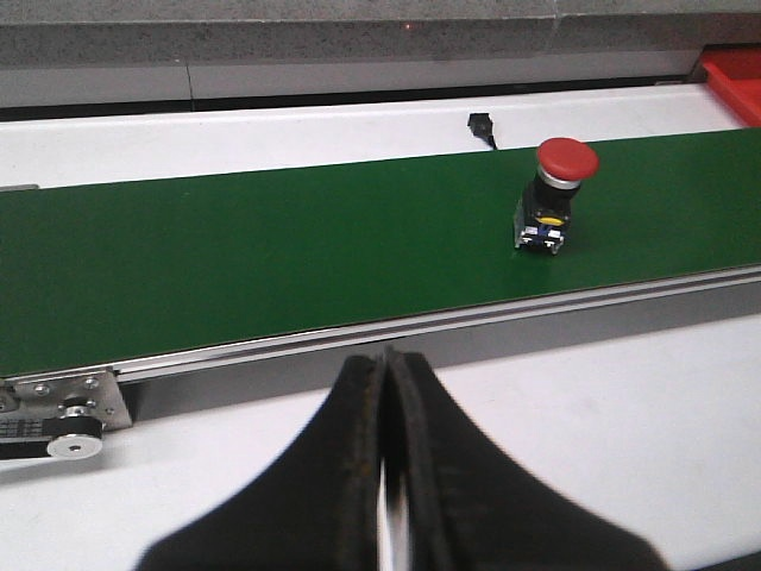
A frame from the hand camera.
Suppose the planner flips the frame vertically. Which side, right or left, holds the red tray located at (733, 68)?
(A) right
(B) left
A
As a diptych made by cutting this image in two, which panel omits the red button located at (566, 159), right or left?
(A) right
(B) left
B
